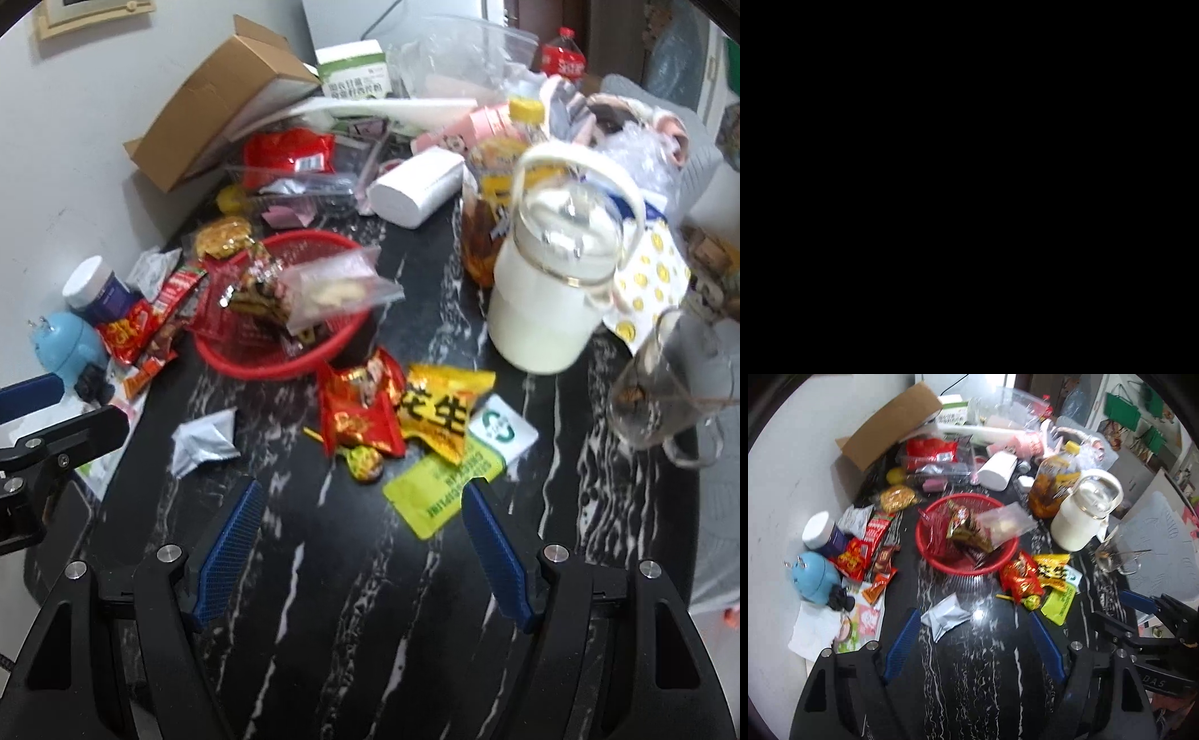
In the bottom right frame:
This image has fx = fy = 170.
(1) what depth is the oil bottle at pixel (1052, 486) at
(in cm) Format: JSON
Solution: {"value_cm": 30.5}
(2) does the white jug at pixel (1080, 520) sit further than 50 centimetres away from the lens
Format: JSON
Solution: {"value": false}
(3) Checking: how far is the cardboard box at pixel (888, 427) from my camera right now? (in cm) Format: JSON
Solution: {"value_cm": 24.1}
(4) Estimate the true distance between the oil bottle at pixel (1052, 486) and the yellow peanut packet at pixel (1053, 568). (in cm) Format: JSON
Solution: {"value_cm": 16.9}
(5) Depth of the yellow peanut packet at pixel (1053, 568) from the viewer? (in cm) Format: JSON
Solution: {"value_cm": 29.7}
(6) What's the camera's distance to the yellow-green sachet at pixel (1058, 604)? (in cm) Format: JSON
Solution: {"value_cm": 29.0}
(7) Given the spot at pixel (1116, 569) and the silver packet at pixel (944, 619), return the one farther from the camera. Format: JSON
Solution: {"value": "spot at pixel (1116, 569)"}
